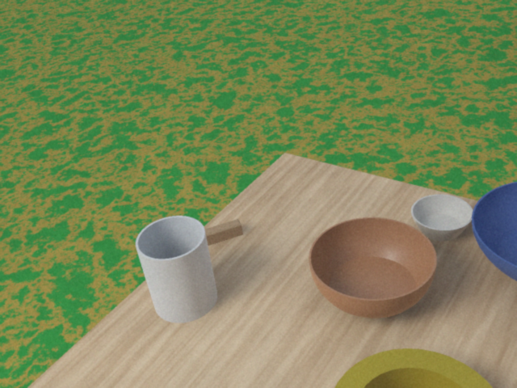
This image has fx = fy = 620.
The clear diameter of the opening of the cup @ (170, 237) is 51 millimetres.
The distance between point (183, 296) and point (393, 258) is 178 millimetres.
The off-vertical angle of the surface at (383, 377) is 1 deg.
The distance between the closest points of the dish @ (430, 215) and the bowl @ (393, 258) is 29 millimetres.
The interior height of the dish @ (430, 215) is 16 millimetres.
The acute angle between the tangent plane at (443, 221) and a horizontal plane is 0 deg.
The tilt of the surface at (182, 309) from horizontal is 89 deg.
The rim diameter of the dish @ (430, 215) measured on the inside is 50 millimetres.
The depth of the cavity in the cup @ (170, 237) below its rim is 61 millimetres.
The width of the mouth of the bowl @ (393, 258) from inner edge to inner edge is 95 millimetres.
